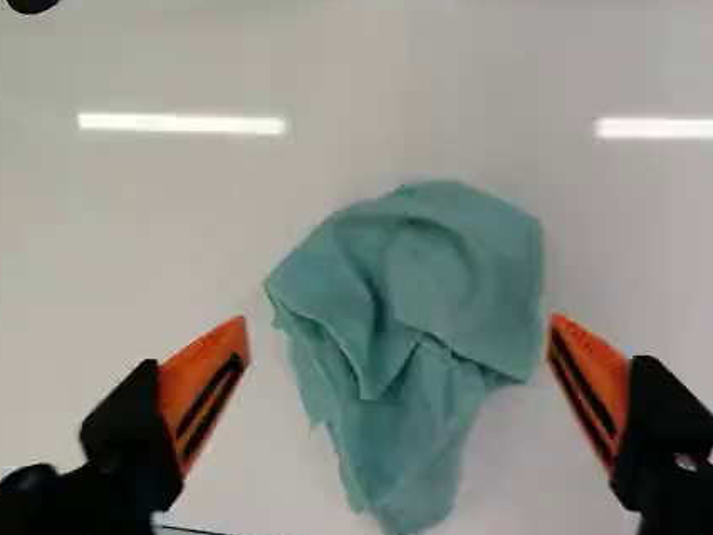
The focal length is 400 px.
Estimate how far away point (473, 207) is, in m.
0.285
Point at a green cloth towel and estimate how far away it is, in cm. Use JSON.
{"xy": [405, 304], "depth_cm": 25.9}
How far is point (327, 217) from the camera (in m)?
0.325
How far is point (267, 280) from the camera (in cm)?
29.9
